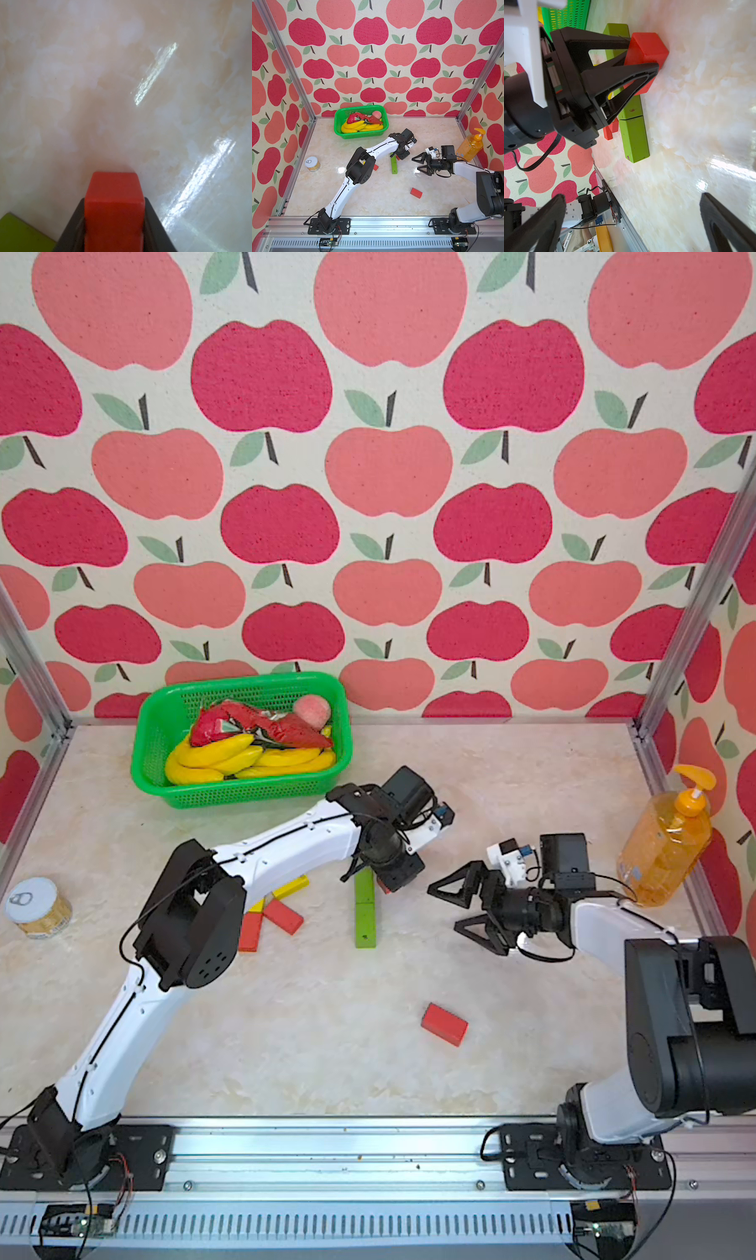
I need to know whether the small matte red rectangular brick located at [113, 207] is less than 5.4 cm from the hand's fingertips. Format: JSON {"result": true}
